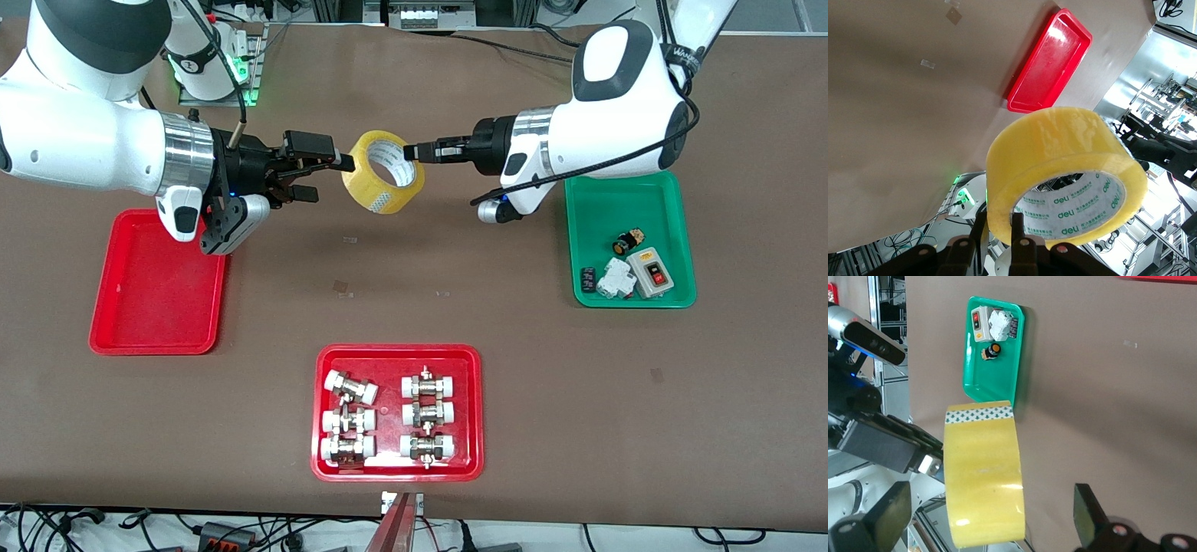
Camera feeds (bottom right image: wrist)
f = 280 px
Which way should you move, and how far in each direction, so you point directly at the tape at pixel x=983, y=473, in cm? 0.8cm left / 0.4cm up
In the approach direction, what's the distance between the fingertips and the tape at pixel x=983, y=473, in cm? 1.2cm
